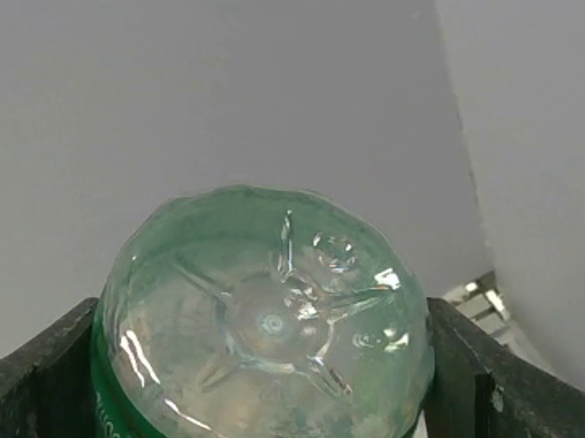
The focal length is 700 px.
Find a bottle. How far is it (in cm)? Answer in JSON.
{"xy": [265, 362], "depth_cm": 11.7}
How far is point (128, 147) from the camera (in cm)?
53.9
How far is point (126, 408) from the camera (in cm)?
11.1
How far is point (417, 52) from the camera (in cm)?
57.6
